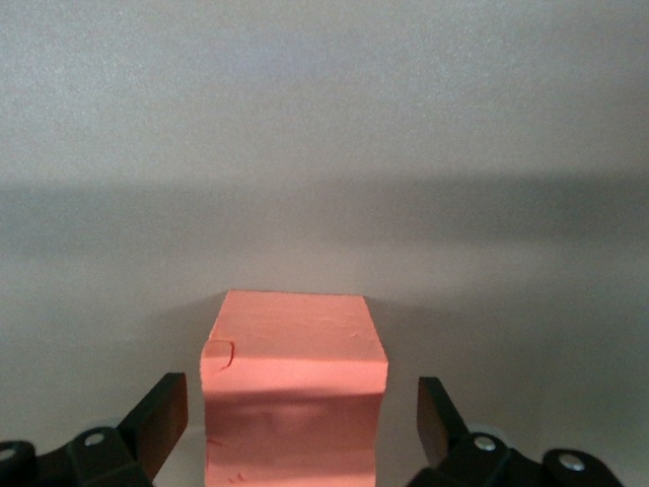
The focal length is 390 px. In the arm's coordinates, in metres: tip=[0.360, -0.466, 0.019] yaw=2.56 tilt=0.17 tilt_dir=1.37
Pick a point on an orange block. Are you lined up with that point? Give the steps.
Orange block: pixel (294, 380)
Going straight down, the gripper lands at: (303, 396)
Error right in the picture: about -0.002 m
Error up in the picture: about 0.027 m
Picture right, in the arm's axes = (cos(yaw), sin(yaw)) = (cos(2.56), sin(2.56)) = (-0.836, 0.549)
Picture up, in the arm's axes = (-sin(yaw), cos(yaw)) = (-0.549, -0.836)
Move = error right * picture right + error up * picture up = -0.002 * (-0.836, 0.549) + 0.027 * (-0.549, -0.836) = (-0.013, -0.024) m
New position = tip + move = (0.360, -0.466) + (-0.013, -0.024) = (0.347, -0.490) m
Length of the move = sqrt((-0.013)^2 + (-0.024)^2) = 0.027 m
Lined up (within 0.02 m)? 0.027 >= 0.02, so no
